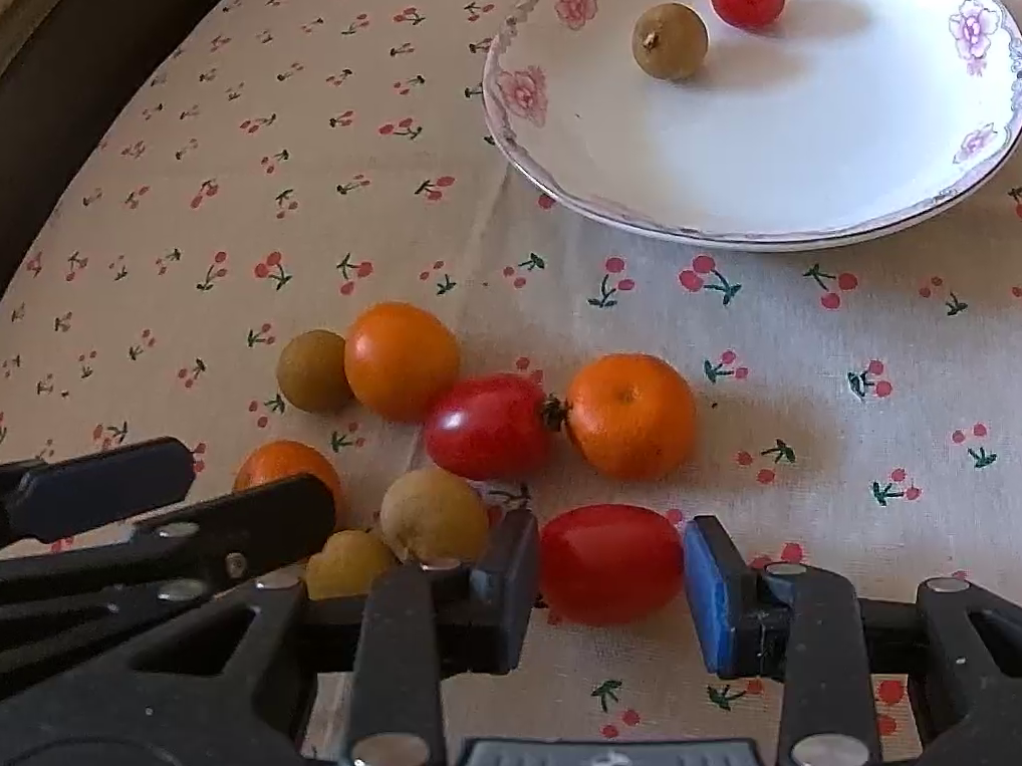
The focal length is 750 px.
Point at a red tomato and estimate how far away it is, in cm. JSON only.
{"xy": [610, 560], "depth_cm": 13.6}
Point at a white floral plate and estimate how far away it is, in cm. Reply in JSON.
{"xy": [839, 124], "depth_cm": 24.0}
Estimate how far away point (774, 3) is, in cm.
25.7
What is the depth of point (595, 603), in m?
0.137
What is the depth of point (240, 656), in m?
0.068
